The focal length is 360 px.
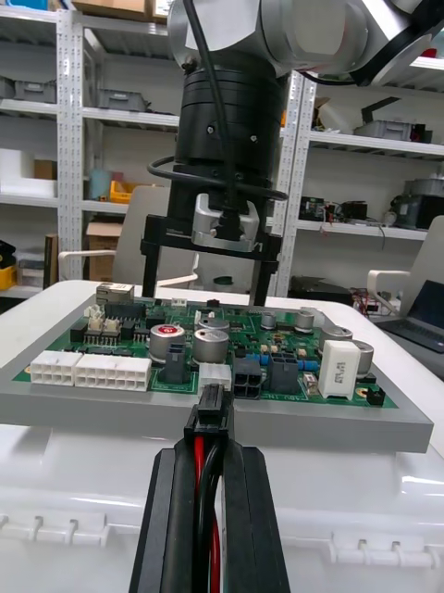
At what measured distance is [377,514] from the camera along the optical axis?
0.548ft

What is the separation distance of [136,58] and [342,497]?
296.9 centimetres

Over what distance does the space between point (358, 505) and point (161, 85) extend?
9.426ft

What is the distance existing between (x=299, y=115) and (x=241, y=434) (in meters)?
2.500

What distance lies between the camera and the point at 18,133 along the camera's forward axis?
2.466 meters

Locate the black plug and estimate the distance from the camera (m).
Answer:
(210, 413), 0.112 m

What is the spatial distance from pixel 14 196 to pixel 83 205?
438mm

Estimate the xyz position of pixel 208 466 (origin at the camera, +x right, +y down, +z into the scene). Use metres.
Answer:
(-0.003, 0.047, 0.098)

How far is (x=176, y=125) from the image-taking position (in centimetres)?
222.9

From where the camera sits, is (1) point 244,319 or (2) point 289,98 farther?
(2) point 289,98

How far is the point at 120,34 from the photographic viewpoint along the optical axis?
216.9 centimetres

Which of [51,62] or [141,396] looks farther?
[51,62]

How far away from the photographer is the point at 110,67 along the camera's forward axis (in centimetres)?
250.0

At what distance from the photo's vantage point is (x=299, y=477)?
0.164 metres

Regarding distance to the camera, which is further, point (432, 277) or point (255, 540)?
point (432, 277)

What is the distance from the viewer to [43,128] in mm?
2463

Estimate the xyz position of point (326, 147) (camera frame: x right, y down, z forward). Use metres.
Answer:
(0.787, -1.072, 2.628)

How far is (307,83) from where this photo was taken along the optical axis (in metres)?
2.248
